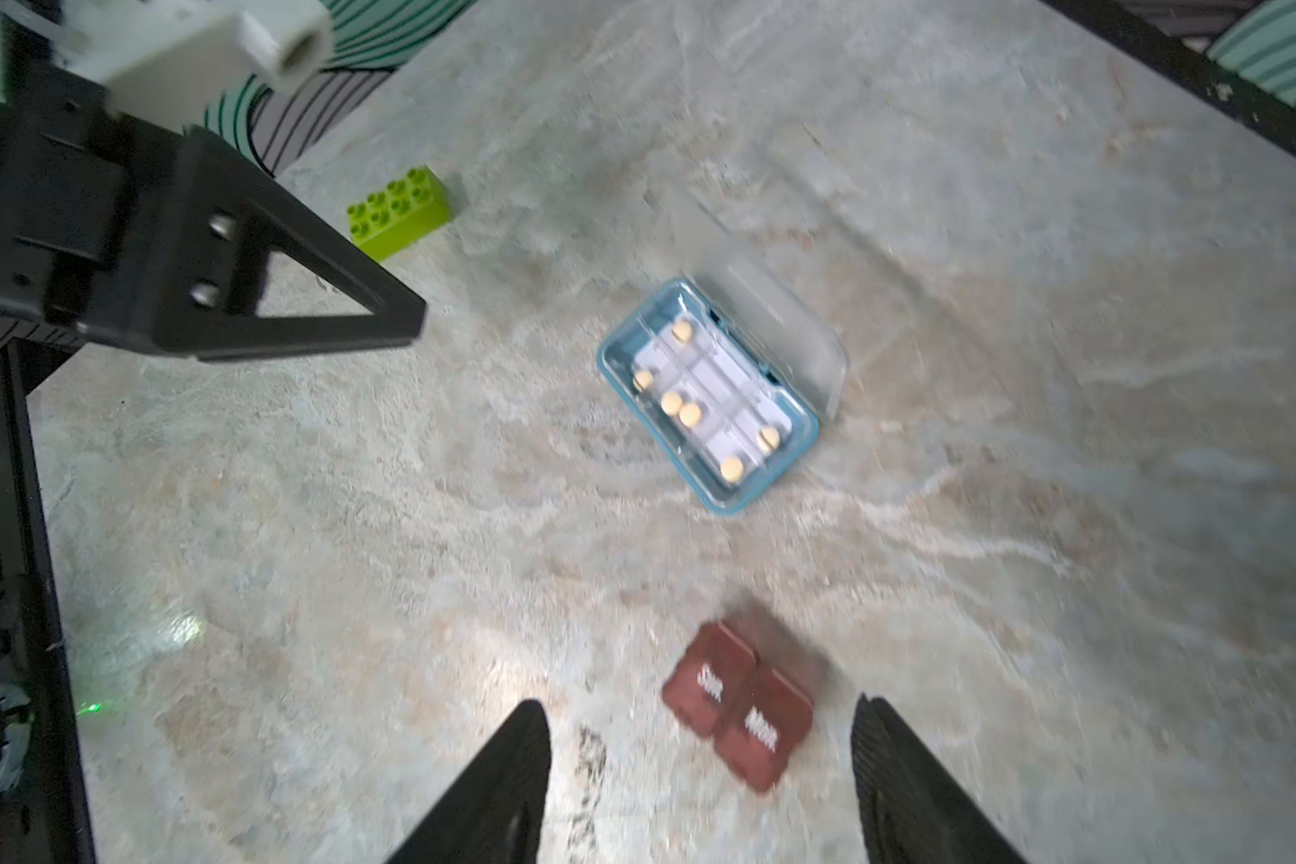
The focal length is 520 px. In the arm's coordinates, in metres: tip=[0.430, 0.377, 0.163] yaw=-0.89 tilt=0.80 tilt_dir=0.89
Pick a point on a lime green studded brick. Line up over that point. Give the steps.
Lime green studded brick: pixel (401, 212)
Going straight down, the gripper lands at: (752, 665)
Offset right in the image ~ -0.224 m
Offset up in the image ~ 0.254 m
Image right, in the arm's axes = (cos(yaw), sin(yaw)) = (cos(-0.89), sin(-0.89)) = (0.629, -0.777)
Image up, in the arm's axes = (-sin(yaw), cos(yaw)) = (0.777, 0.629)
Move = offset right * image right + offset up * image up = -0.224 * (0.629, -0.777) + 0.254 * (0.777, 0.629) = (0.056, 0.334) m
Target = tip + move = (0.430, 0.377) + (0.056, 0.334) = (0.486, 0.711) m
Length of the move = sqrt(0.056**2 + 0.334**2) = 0.339 m
Lined up before moving (within 0.02 m)? 0.339 >= 0.02, so no
